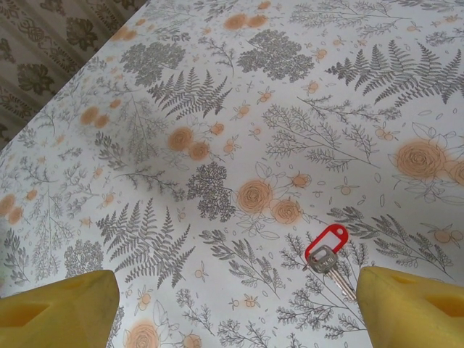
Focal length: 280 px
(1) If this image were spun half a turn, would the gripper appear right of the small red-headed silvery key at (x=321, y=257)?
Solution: yes
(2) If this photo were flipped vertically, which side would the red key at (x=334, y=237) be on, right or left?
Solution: right
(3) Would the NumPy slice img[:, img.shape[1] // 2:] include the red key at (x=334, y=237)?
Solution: yes
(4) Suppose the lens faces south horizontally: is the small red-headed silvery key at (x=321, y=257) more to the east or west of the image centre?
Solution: west
